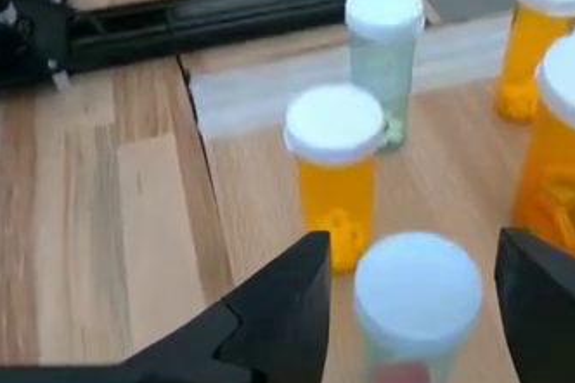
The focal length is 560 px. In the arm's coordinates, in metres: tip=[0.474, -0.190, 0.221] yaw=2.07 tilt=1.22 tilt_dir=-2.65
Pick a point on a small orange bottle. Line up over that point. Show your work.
Small orange bottle: pixel (335, 182)
Going straight down, the gripper lands at: (415, 296)
Offset right in the picture ≈ -0.018 m
Offset up in the picture ≈ 0.044 m
Picture right, in the arm's axes = (cos(yaw), sin(yaw)) = (cos(2.07), sin(2.07)) = (-0.479, 0.878)
Picture up, in the arm's axes = (-sin(yaw), cos(yaw)) = (-0.878, -0.479)
Move = offset right × picture right + offset up × picture up = -0.018 × (-0.479, 0.878) + 0.044 × (-0.878, -0.479) = (-0.030, -0.037) m
Target = tip + move = (0.474, -0.190) + (-0.030, -0.037) = (0.444, -0.227) m
Length of the move = √((-0.030)² + (-0.037)²) = 0.048 m
Lined up before the move (within 0.02 m)? 0.048 ≥ 0.02, so no
